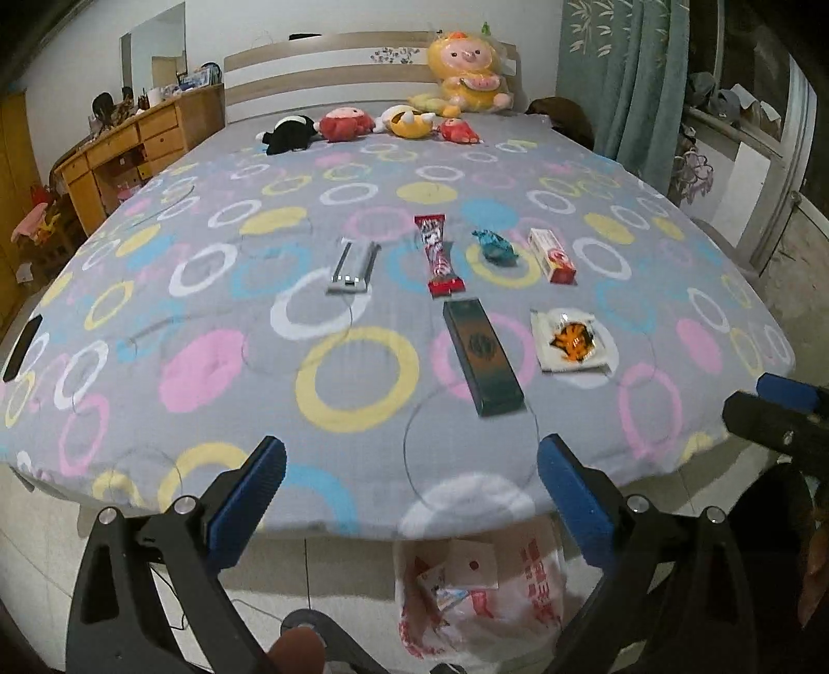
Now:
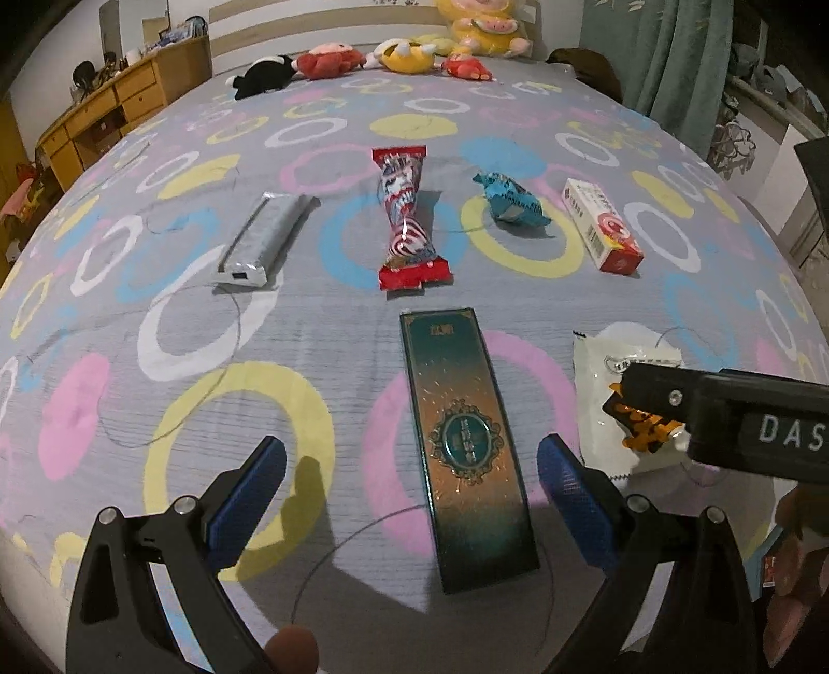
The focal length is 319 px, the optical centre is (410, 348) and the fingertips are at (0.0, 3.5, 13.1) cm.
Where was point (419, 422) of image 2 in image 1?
[460, 339]
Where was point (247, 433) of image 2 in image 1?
[368, 358]
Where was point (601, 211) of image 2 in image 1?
[550, 248]
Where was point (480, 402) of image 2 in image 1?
[486, 333]
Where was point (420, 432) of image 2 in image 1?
[462, 343]
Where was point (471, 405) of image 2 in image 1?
[482, 334]
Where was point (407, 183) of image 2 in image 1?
[438, 238]
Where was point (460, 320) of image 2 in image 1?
[472, 303]
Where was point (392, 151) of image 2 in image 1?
[426, 218]
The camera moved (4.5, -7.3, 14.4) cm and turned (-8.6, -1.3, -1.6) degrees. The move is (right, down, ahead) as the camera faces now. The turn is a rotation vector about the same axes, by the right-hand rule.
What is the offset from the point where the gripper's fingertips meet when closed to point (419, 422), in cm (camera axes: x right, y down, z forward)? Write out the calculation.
In image 1: (460, 339)
Lens distortion: small
With the camera's turn undone = (460, 339) rotated by (8.6, 1.3, 1.6) degrees = (469, 292)
Disparity in y = 292 - 422 = -130 px
Pixels from centre = 292 - 348 = -56 px
Depth = (focal length * move down - pixels from centre * move ahead) / disparity = (319 * (-7.3) - (-56) * 14.4) / (-130) = (-2328.7 - (-806.4)) / (-130) = -1522.3 / (-130) = 11.7 cm
Right of the camera = (x - centre x) * depth / focal length = (419 - 410) * 11.7 / 319 = 0.3 cm
Down from the camera = (y - centre y) * depth / focal length = (422 - 348) * 11.7 / 319 = 2.7 cm
Offset = (right, down, depth) - fingertips = (0.3, 2.7, 11.7) - (0.0, 3.5, 13.1) = (0.3, -0.8, -1.4) cm
Between the fingers? maybe
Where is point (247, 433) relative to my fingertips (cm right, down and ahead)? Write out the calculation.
In image 1: (368, 358)
Lens distortion: too large to triangulate
Estimated depth: about 12.8 cm
Right of the camera: about -7.4 cm
Down from the camera: about 3.9 cm
Offset = (right, down, depth) - fingertips = (-7.4, 3.9, 12.8) - (0.0, 3.5, 13.1) = (-7.4, 0.4, -0.3) cm
Between the fingers? no
